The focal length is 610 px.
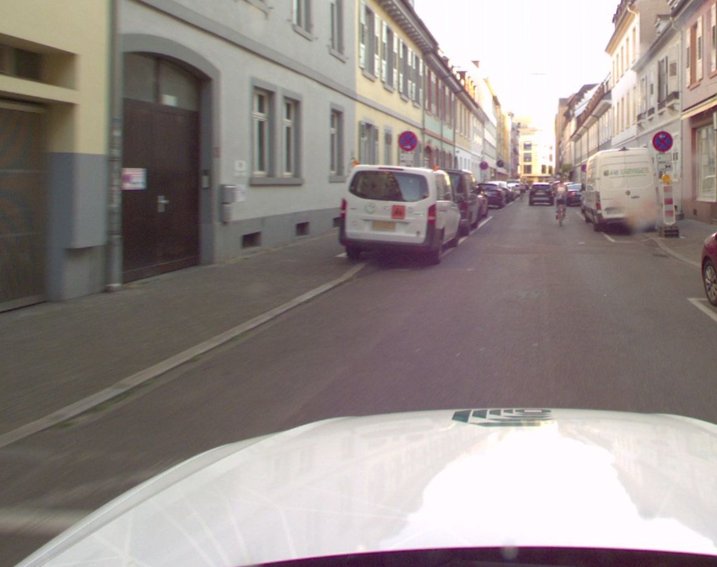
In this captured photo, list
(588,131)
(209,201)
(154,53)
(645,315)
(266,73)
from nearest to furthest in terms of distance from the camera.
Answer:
(645,315)
(154,53)
(209,201)
(266,73)
(588,131)

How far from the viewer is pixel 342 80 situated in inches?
689

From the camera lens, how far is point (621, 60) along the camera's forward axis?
1468 inches

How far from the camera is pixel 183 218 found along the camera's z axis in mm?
11101

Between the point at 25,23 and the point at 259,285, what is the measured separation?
4.42 metres

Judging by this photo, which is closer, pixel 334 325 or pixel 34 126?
pixel 334 325

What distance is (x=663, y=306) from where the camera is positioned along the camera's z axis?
7.28 meters

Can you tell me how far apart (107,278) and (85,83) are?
250cm

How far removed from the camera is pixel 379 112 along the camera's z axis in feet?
70.6

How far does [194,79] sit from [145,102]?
1587mm

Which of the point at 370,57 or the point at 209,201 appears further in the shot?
the point at 370,57

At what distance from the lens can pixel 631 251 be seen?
13506mm

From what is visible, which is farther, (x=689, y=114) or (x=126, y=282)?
(x=689, y=114)

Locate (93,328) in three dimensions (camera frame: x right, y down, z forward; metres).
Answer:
(-2.67, 0.40, 7.34)

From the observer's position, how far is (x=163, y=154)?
407 inches

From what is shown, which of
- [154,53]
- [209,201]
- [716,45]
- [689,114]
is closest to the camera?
[154,53]

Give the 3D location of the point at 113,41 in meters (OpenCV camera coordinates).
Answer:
(-3.14, -3.18, 8.48)

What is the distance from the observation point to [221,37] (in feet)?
36.4

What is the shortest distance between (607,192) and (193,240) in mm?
11871

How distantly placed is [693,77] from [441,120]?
1675 centimetres

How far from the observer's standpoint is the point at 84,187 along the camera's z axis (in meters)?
8.22

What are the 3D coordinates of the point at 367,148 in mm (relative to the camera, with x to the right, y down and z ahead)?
(359, -4595, 20951)

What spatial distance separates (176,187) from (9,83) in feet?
12.5
